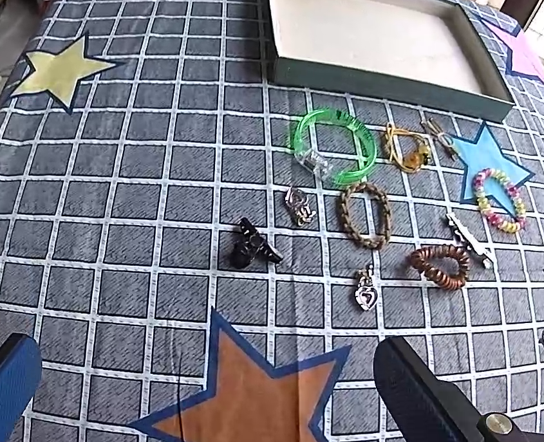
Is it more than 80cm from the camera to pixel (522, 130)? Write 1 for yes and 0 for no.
0
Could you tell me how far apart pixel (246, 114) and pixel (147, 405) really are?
~26.2cm
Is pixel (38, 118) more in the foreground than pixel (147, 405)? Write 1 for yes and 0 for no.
0
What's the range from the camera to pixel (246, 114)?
~36.0cm
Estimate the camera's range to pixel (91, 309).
~25.9cm
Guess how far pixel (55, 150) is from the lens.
~31.4cm
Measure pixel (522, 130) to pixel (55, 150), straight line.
~52.9cm
